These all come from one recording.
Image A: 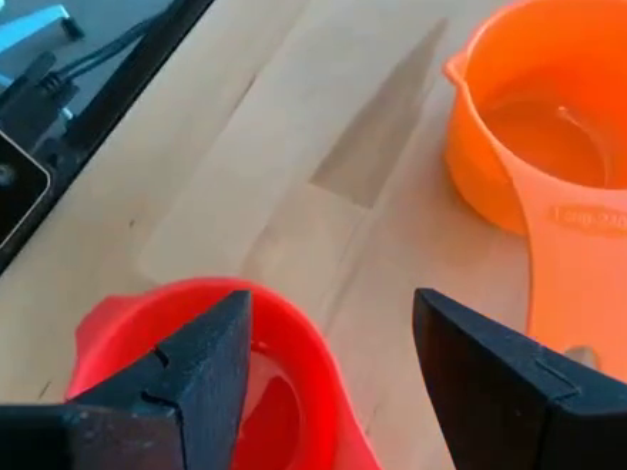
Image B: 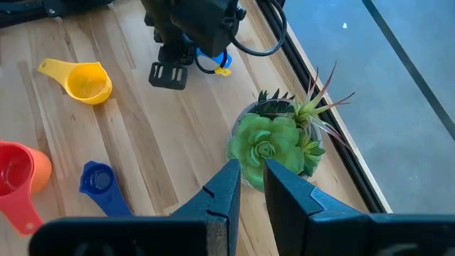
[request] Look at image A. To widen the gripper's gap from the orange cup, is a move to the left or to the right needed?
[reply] Left
